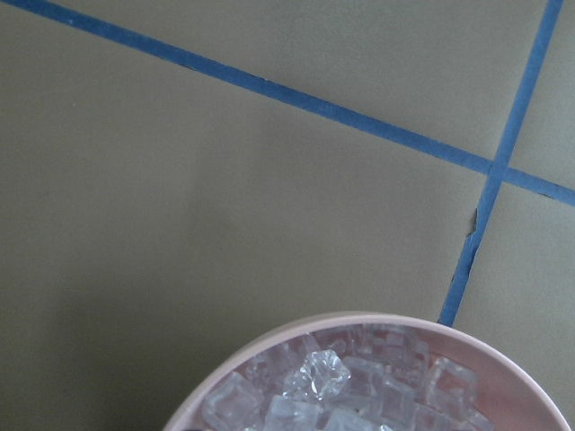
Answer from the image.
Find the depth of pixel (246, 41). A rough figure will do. 27 cm.
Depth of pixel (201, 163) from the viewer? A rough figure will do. 26 cm.
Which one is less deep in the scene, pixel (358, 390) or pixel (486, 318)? Pixel (358, 390).
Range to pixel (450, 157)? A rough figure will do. 27 cm.
